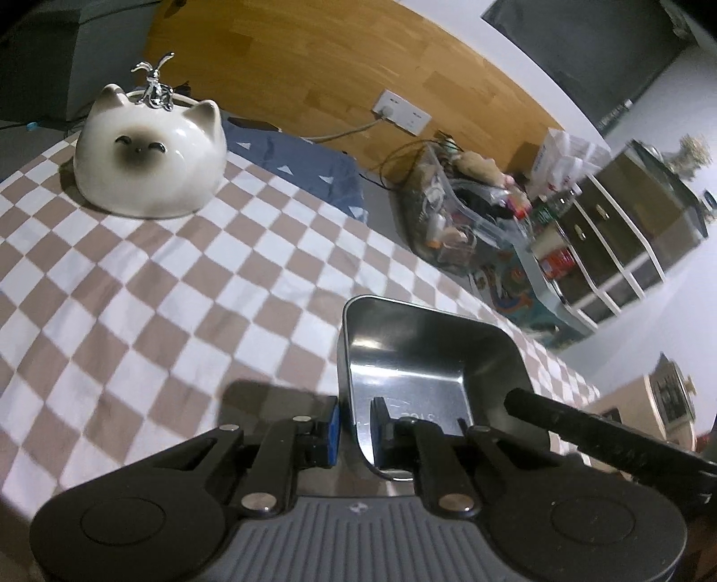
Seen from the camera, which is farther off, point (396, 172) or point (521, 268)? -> point (396, 172)
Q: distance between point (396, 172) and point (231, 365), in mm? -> 983 mm
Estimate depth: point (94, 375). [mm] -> 187 mm
